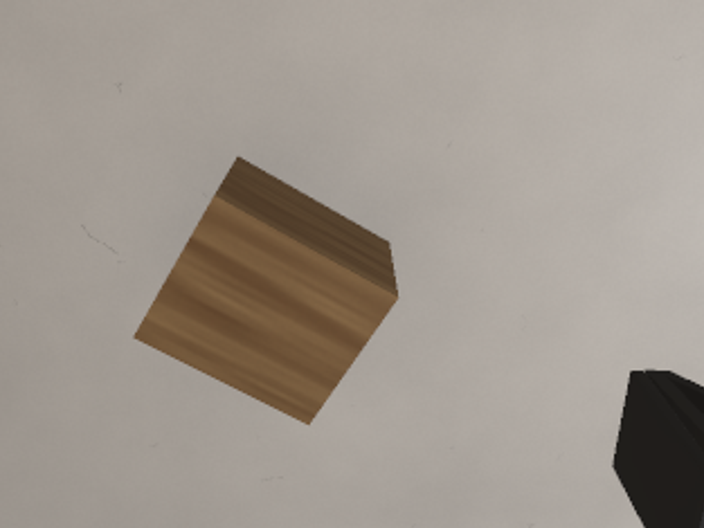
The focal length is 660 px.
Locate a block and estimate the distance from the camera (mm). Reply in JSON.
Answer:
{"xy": [273, 293], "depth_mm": 132}

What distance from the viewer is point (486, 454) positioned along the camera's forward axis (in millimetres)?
185

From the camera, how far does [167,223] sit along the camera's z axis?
157mm

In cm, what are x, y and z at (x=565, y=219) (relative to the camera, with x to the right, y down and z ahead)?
(5.1, -1.1, 15.7)

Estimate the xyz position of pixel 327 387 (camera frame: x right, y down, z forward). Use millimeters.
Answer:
(-5, 25, 141)

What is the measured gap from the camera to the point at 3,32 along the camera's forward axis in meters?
0.14

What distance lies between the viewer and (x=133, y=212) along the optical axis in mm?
155

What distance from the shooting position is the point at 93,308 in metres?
0.17

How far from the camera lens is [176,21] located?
13.8 centimetres

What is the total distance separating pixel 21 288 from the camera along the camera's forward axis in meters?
0.16

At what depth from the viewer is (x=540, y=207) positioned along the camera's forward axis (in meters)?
0.16
